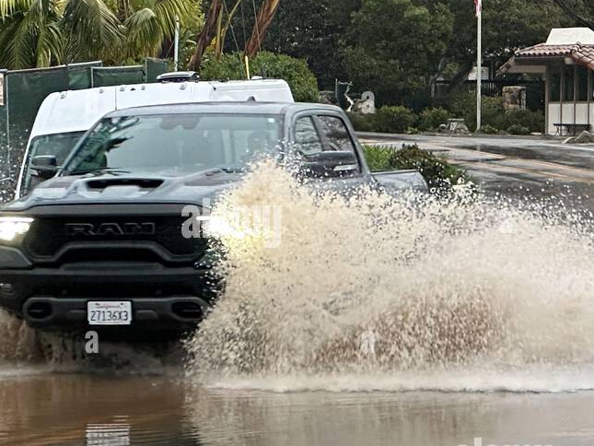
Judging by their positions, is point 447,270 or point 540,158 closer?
point 447,270

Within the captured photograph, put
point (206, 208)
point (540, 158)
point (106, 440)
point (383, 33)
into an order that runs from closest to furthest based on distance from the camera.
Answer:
point (106, 440), point (206, 208), point (540, 158), point (383, 33)

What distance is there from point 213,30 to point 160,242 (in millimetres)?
31178

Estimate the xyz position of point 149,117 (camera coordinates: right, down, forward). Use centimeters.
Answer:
(-121, -86, 1462)

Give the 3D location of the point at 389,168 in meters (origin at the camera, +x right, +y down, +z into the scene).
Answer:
(1.62, -0.97, 31.60)

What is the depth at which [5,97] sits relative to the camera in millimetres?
24730

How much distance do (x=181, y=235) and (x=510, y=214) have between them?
326cm

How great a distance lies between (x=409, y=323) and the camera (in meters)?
13.0

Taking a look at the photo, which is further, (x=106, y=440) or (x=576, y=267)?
(x=576, y=267)

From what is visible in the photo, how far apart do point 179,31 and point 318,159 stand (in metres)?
19.3

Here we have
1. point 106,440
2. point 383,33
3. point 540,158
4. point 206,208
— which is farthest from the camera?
point 383,33

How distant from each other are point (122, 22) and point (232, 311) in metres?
23.1

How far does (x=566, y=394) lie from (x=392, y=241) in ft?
6.21

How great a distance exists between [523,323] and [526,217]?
1.73 m

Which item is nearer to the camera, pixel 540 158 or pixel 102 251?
pixel 102 251

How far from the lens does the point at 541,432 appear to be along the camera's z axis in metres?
10.5

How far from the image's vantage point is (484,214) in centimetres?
1427

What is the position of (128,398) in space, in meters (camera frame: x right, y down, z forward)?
(-1.15, 1.20, 12.12)

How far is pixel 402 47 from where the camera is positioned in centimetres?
7391

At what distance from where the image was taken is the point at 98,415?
11.4 meters

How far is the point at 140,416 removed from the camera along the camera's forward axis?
11.3 meters

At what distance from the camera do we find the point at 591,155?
46935 millimetres

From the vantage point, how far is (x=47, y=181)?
45.5ft
